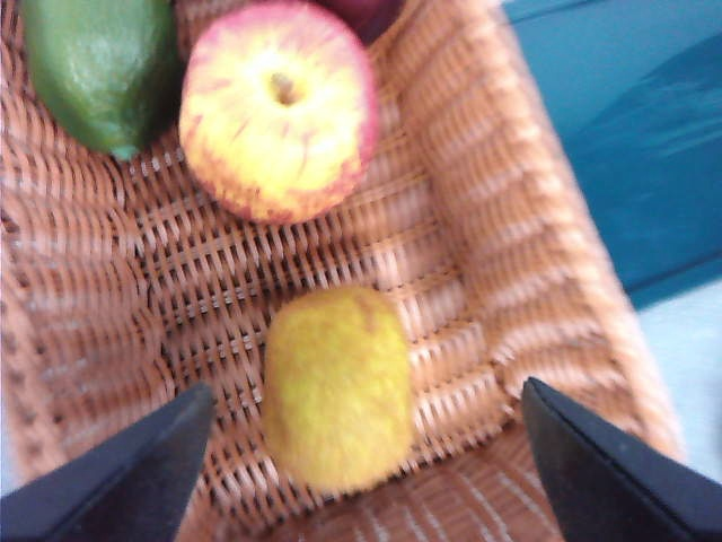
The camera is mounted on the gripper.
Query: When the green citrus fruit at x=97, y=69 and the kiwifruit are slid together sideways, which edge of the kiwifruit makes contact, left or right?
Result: Left.
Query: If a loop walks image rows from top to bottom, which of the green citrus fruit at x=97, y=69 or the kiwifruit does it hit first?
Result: The green citrus fruit.
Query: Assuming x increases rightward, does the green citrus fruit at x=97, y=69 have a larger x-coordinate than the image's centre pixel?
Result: No.
